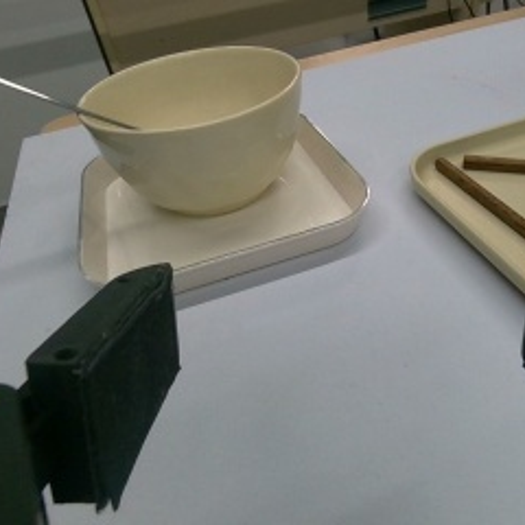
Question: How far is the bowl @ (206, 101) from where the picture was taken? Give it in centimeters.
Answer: 30.8

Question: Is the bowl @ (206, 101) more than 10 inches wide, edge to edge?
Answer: no

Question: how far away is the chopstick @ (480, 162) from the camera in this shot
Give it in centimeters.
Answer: 27.6

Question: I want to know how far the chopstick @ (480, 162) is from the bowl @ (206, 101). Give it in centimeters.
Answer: 17.5

